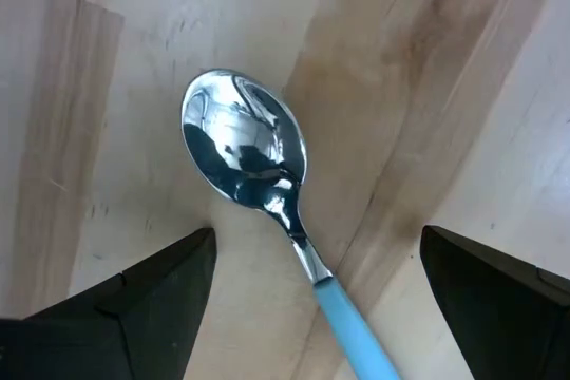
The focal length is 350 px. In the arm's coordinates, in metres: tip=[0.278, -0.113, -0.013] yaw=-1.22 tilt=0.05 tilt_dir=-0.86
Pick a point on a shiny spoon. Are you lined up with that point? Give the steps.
Shiny spoon: pixel (243, 136)
Where the gripper would land: (325, 239)
Error right in the image ≈ -0.025 m
Error up in the image ≈ 0.037 m
Image right, in the arm's axes = (cos(yaw), sin(yaw)) = (cos(-1.22), sin(-1.22)) = (0.344, -0.939)
Image up, in the arm's axes = (-sin(yaw), cos(yaw)) = (0.939, 0.344)
Move = error right × image right + error up × image up = -0.025 × (0.344, -0.939) + 0.037 × (0.939, 0.344) = (0.026, 0.036) m
Goal = tip + move = (0.278, -0.113) + (0.026, 0.036) = (0.304, -0.077) m
Length of the move = √(0.026² + 0.036²) = 0.044 m
Lined up (within 0.02 m)? 0.044 ≥ 0.02, so no
